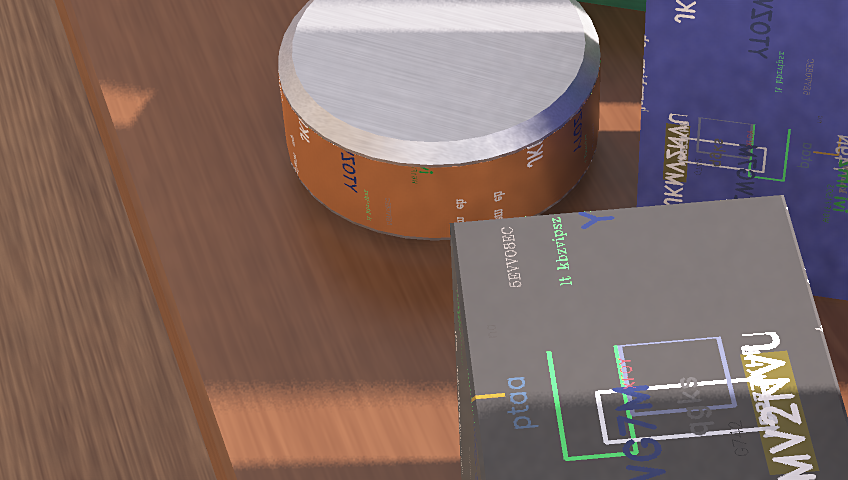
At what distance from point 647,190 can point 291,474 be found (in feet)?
0.365

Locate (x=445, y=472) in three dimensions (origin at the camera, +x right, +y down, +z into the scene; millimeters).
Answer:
(5, 55, 484)

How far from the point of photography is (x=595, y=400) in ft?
1.265

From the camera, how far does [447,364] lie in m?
0.507

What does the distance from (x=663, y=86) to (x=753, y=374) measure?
0.110 meters

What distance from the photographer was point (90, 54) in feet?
1.953

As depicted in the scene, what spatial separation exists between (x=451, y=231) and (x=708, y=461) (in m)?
0.077

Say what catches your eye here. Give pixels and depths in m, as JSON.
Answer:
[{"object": "can", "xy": [439, 108], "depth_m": 0.521}]

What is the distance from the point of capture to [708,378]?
0.388 meters

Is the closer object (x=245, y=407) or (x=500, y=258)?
(x=500, y=258)

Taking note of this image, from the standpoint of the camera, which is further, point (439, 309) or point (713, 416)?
point (439, 309)

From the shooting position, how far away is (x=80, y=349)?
4.557ft

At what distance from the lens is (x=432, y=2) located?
55.0cm

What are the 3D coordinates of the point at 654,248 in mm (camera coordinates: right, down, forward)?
(46, 2, 412)

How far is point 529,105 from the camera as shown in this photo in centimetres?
52.0

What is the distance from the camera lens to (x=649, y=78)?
479mm

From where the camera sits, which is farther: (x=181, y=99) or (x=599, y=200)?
(x=181, y=99)

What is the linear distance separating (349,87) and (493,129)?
41 millimetres
